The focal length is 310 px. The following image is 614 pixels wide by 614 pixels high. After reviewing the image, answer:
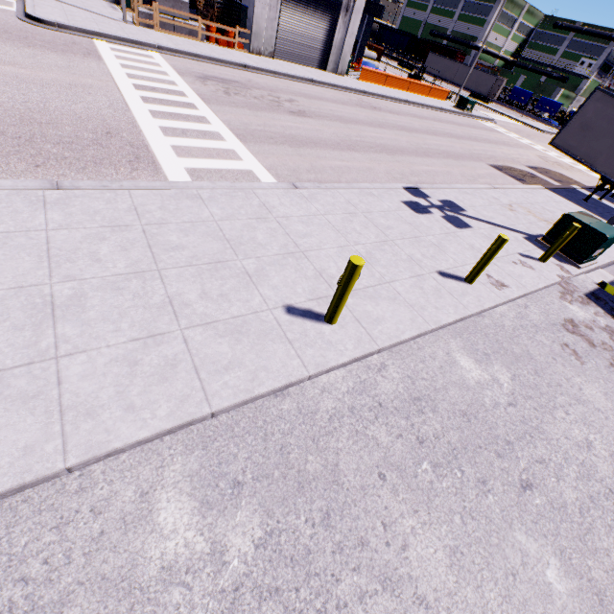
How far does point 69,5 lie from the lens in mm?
17859

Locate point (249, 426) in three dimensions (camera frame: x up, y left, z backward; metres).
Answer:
(-1.37, 0.66, -3.52)

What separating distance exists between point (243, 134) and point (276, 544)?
1151 centimetres

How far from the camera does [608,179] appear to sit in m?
15.1

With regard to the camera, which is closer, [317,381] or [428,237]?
[317,381]

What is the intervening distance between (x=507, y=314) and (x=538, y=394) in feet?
6.77

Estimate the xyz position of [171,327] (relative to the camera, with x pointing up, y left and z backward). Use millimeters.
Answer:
(-270, 1777, -4020)

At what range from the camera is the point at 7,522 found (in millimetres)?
2484

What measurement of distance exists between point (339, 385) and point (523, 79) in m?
87.4

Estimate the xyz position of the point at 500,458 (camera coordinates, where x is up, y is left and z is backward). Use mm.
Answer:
(-2003, -2563, -4070)

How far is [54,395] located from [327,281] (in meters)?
4.07

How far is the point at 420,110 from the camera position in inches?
1025

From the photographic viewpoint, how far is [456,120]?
27.5m

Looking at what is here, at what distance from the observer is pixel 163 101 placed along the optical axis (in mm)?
11039

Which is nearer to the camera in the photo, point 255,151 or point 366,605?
point 366,605

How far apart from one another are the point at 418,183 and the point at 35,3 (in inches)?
857

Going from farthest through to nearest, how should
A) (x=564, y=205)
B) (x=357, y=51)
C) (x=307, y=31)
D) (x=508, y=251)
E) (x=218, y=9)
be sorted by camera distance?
(x=357, y=51)
(x=307, y=31)
(x=218, y=9)
(x=564, y=205)
(x=508, y=251)

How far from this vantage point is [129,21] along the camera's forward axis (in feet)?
62.5

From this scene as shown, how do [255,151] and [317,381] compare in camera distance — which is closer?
[317,381]

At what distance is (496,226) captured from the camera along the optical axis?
32.4 ft

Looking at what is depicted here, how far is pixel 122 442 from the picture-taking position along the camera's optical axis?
296 cm

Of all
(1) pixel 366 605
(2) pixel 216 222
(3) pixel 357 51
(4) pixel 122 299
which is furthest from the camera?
(3) pixel 357 51

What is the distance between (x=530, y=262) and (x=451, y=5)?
8676 cm
